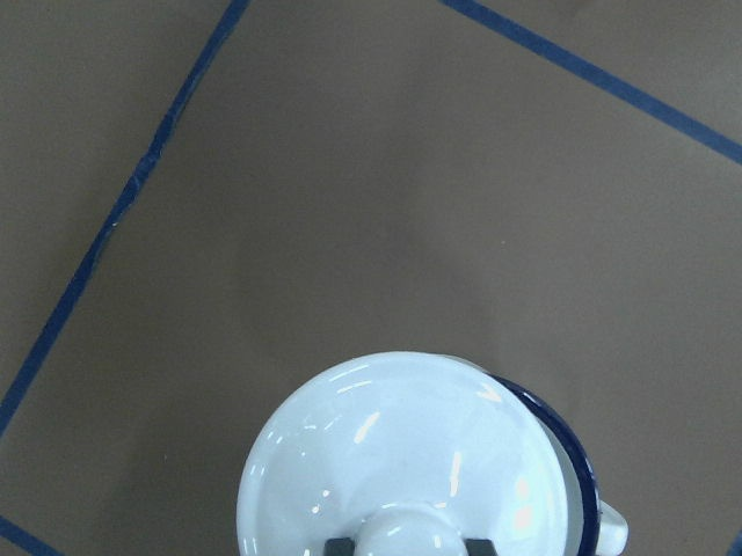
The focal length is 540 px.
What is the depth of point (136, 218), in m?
0.307
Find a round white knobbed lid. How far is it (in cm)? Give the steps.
Position in the image: (390, 483)
Edge pixels: (249, 454), (555, 454)
Size in the image = 555 - 249 = 306 px
Actual size ~ 9.9 cm
Depth = focal length * actual size / size in the image = 540 * 9.9 / 306 = 17.5 cm
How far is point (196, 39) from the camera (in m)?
0.307
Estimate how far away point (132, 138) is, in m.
0.308
